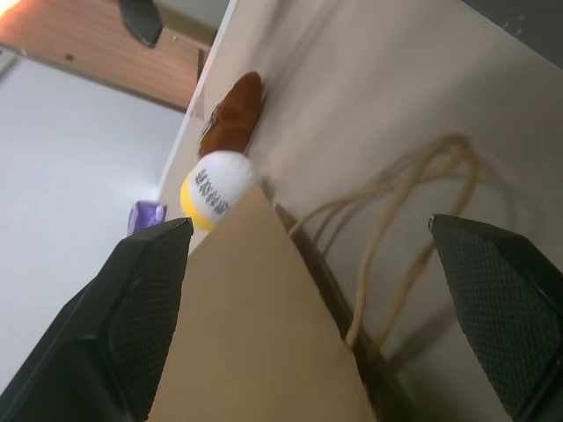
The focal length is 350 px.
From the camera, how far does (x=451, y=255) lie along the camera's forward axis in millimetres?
91

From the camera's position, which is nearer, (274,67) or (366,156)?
(366,156)

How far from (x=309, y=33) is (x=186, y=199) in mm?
183

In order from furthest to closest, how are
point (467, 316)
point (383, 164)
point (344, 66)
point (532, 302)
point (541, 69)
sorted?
point (344, 66) > point (383, 164) > point (541, 69) > point (467, 316) > point (532, 302)

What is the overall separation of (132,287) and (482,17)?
17.3 cm

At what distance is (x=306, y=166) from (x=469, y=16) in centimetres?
13.4

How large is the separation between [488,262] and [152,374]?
0.244 ft

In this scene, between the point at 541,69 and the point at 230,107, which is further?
the point at 230,107

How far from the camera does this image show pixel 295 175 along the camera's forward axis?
27.3cm

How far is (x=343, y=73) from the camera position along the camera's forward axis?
0.24 meters

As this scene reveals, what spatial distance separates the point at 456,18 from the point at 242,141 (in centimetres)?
24.7

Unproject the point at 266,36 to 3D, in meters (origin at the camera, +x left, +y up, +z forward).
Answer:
(0.020, 0.213, 0.425)

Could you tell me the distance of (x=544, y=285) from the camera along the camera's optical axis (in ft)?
0.20

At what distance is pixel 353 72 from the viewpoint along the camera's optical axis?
0.757ft

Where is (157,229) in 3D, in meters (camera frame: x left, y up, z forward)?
(0.031, -0.005, 0.086)

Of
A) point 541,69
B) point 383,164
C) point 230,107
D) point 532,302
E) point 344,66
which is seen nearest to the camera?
point 532,302

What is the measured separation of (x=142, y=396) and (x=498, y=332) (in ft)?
0.24

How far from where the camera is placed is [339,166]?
0.22 m

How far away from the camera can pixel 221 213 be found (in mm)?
301

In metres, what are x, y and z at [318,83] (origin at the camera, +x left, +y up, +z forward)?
(-0.028, 0.098, 0.271)

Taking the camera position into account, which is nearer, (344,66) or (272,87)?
(344,66)

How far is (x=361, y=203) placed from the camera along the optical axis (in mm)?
188

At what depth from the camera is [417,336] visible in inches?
5.32
